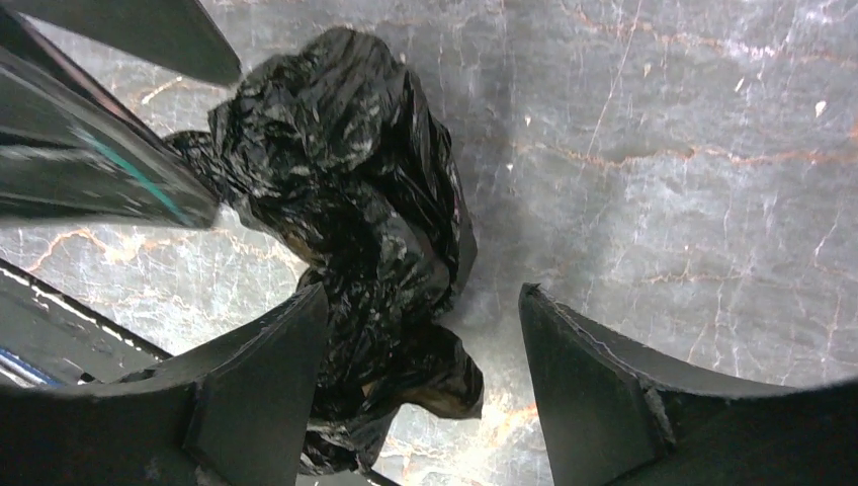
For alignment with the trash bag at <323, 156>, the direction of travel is left.
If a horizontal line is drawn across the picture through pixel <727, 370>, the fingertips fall above it.
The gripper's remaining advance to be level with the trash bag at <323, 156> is 4.8 cm.
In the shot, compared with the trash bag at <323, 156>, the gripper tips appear lower.
